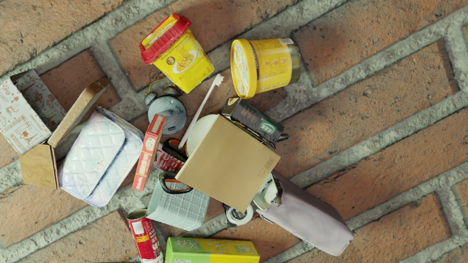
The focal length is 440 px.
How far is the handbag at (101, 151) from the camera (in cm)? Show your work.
Edge pixels: (124, 120), (75, 197)
True size ≈ 19.7 cm
Size in pixels = √((124 - 75)² + (197 - 120)²) = 91 px
Depth = focal length × true size / size in pixels = 440 × 19.7 / 91 = 95.3 cm
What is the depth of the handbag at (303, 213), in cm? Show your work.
Edge pixels: (261, 189), (348, 245)
True size ≈ 22.6 cm
Size in pixels = √((348 - 261)² + (245 - 189)²) = 103 px
Depth = focal length × true size / size in pixels = 440 × 22.6 / 103 = 96.5 cm
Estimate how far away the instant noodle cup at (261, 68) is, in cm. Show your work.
Edge pixels: (230, 68), (301, 68)
True size ≈ 14.2 cm
Size in pixels = 301 - 230 = 71 px
Depth = focal length × true size / size in pixels = 440 × 14.2 / 71 = 88.0 cm
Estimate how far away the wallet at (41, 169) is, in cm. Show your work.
Edge pixels: (44, 143), (44, 187)
True size ≈ 9.5 cm
Size in pixels = 187 - 143 = 44 px
Depth = focal length × true size / size in pixels = 440 × 9.5 / 44 = 95.0 cm
